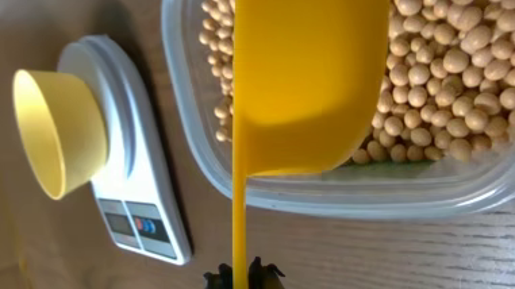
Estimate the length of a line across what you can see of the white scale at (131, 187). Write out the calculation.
Real size: about 21.7 cm
Edges: (90, 37), (151, 257)
Size in the image = sqrt((151 - 90)^2 + (257 - 37)^2) = 228 px
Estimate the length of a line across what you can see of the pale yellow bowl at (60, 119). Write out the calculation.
Real size: about 10.0 cm
Edges: (43, 72), (80, 185)
Size in the image = sqrt((80 - 43)^2 + (185 - 72)^2) = 119 px
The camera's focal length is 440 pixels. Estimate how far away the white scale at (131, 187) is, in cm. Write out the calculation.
Distance from the camera = focal length * real size / size in the image = 440 * 21.7 / 228 = 41.9 cm
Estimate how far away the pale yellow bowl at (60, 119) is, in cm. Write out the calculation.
Distance from the camera = focal length * real size / size in the image = 440 * 10.0 / 119 = 37.0 cm
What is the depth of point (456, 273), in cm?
20.5
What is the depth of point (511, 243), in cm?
18.2
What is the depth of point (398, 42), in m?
0.153
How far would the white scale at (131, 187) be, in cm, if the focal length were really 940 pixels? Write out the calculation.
Distance from the camera = focal length * real size / size in the image = 940 * 21.7 / 228 = 89.5 cm
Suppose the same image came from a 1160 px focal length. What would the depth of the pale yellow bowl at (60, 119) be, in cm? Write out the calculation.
Distance from the camera = focal length * real size / size in the image = 1160 * 10.0 / 119 = 97.5 cm
